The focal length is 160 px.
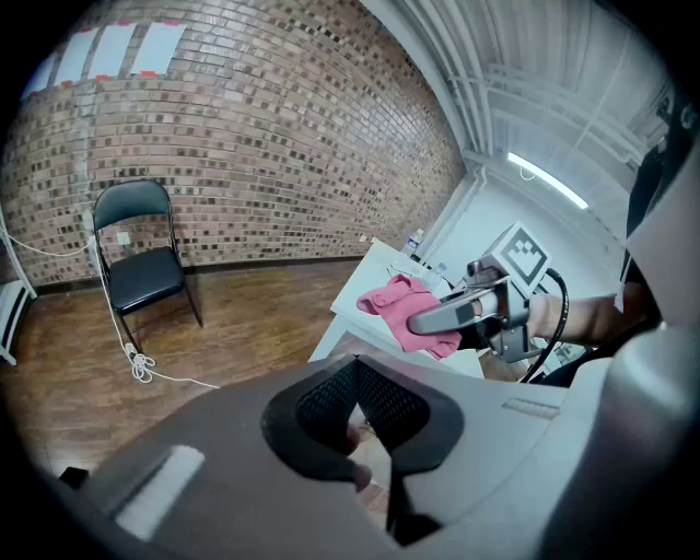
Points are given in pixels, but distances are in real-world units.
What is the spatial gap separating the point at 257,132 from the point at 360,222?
1.420 meters

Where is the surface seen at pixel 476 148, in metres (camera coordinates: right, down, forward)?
(2.085, -2.159, 2.019)

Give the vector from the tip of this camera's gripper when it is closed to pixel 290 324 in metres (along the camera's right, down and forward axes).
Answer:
(-0.481, 0.318, 1.059)

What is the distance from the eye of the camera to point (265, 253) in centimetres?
141.7

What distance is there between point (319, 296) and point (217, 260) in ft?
3.130

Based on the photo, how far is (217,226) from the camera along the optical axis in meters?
0.982

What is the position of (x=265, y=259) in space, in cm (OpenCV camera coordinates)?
(-83.7, -14.2, 145.9)

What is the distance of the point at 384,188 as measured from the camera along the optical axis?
183.1 centimetres

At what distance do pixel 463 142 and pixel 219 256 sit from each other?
3794mm

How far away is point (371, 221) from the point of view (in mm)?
2096

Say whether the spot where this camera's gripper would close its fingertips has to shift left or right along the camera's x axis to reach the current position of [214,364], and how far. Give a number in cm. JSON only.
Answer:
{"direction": "left", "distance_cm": 78.5}

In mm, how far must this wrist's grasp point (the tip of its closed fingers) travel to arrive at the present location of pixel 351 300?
369

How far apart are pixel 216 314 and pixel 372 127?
76.96 inches

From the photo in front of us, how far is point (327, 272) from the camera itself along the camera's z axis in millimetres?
1917

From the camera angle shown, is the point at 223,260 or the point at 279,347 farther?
the point at 223,260

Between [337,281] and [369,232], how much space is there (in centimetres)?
84.4

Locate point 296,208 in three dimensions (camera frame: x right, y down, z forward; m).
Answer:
(-0.490, -0.574, 1.336)

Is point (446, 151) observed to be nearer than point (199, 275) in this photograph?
No

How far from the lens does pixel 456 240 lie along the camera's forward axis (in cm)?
313.8

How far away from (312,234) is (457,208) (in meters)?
3.066

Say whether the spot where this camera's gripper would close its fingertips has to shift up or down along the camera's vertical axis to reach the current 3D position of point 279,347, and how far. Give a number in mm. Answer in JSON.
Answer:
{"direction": "down", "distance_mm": 425}

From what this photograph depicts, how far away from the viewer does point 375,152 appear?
4.620 ft

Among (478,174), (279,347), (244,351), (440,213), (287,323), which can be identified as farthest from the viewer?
(440,213)

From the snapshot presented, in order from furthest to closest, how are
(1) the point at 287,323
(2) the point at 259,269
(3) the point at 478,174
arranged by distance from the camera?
1. (3) the point at 478,174
2. (2) the point at 259,269
3. (1) the point at 287,323

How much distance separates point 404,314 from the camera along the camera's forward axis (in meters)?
0.201

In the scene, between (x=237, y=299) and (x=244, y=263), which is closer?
(x=237, y=299)

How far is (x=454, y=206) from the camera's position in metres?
3.186
